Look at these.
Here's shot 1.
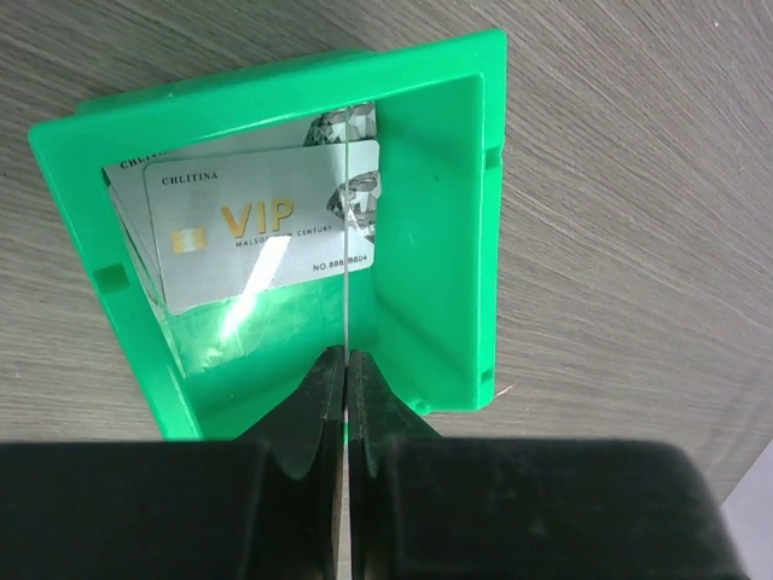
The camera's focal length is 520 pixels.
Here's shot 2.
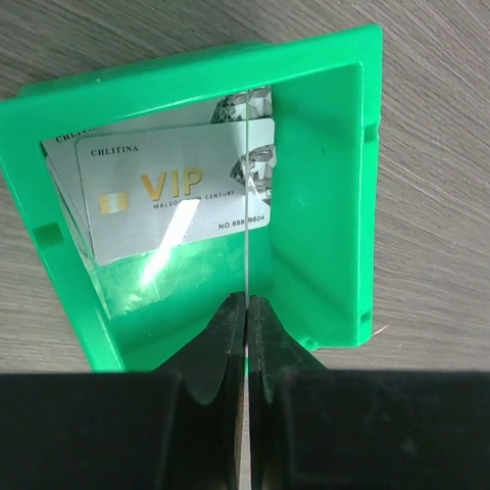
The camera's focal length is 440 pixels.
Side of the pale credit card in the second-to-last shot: left.
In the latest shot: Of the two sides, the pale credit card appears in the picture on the left.
